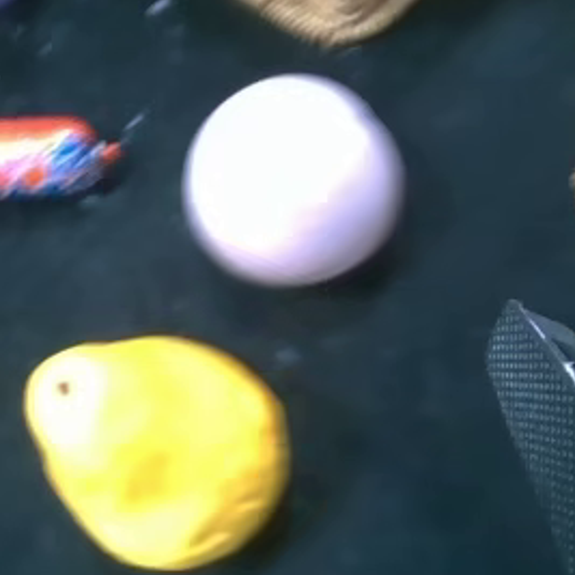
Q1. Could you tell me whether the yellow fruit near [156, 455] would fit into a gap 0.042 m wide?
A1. no

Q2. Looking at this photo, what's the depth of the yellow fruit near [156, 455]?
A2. around 17.6 cm

